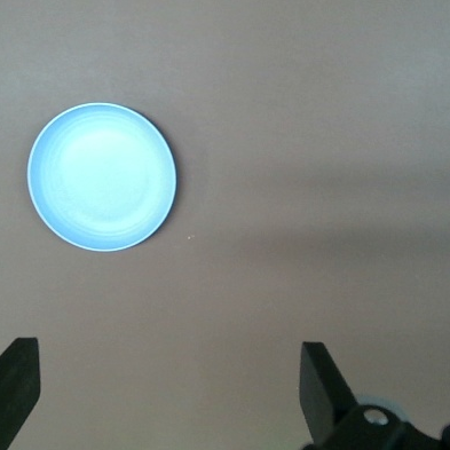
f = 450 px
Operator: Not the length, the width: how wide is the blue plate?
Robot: about 0.198 metres
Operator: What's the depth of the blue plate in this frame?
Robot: about 0.605 metres
